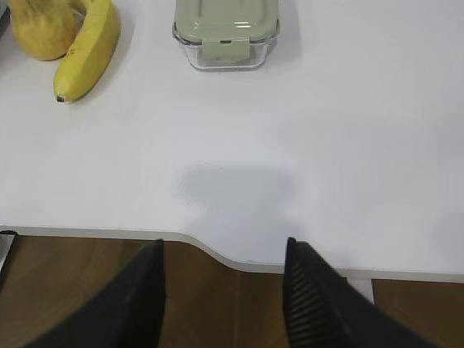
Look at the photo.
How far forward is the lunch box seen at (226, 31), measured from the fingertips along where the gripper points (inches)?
Approximately 12.5 inches
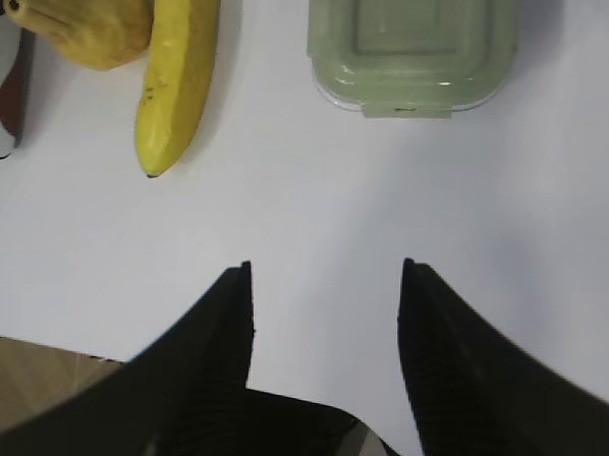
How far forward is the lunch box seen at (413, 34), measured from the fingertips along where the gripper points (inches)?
Approximately 6.1 inches
